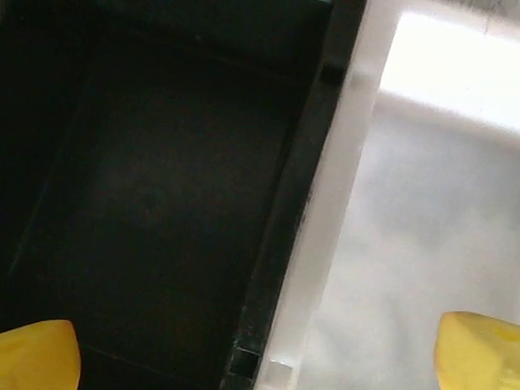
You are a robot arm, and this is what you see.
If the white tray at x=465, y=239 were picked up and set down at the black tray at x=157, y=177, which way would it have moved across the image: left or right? left
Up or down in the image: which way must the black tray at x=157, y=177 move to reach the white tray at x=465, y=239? down
